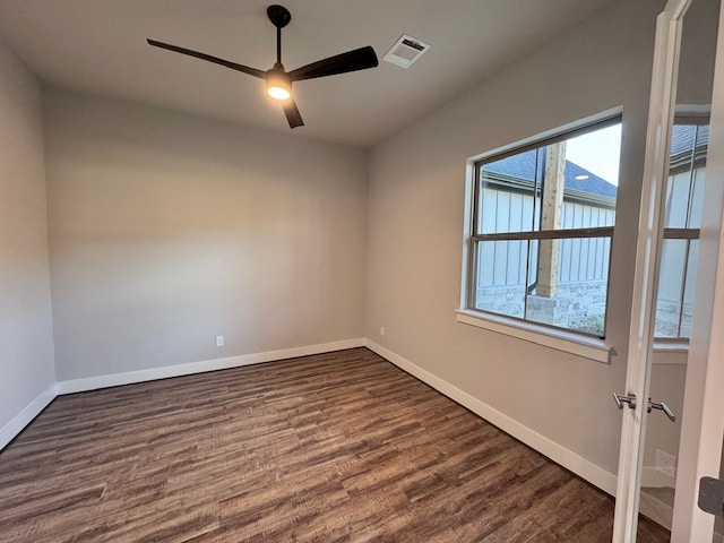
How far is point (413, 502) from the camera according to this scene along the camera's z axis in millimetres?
1645

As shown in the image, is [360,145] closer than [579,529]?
No

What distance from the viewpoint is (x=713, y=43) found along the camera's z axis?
0.79m

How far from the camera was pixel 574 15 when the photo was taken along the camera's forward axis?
1.77 m

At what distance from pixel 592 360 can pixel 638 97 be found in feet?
4.92

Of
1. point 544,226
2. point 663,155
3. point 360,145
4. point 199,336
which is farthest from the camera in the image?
point 360,145

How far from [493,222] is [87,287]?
153 inches

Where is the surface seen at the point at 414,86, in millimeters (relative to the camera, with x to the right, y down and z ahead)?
(456, -1605, 2551)

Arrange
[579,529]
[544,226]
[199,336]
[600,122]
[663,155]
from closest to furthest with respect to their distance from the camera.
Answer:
[663,155]
[579,529]
[600,122]
[544,226]
[199,336]

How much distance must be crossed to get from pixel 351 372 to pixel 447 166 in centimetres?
243

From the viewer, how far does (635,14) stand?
1591 millimetres

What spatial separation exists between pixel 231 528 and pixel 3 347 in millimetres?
2087

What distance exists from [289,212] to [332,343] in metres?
1.86

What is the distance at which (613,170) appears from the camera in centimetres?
177

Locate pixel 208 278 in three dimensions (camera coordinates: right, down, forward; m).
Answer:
(-1.74, 0.08, 3.34)

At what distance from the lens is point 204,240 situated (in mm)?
3289

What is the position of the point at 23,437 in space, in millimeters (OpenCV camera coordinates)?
(-2491, 1219, 2162)

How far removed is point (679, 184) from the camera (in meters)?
1.01

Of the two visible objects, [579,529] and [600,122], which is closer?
[579,529]

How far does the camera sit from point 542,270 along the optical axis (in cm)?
224

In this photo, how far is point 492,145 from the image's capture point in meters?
2.38

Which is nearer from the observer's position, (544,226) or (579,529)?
(579,529)

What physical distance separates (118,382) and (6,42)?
2.90 m
